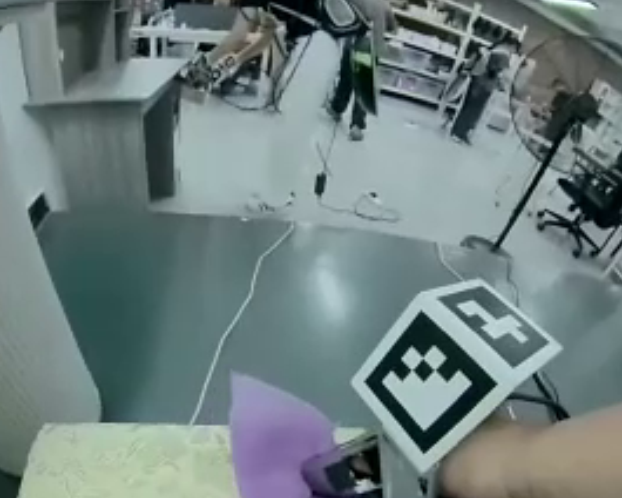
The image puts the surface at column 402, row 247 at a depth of 150.0 centimetres.
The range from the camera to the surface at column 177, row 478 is 23.9 centimetres.
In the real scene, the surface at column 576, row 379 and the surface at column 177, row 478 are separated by 148.1 centimetres, point to point.
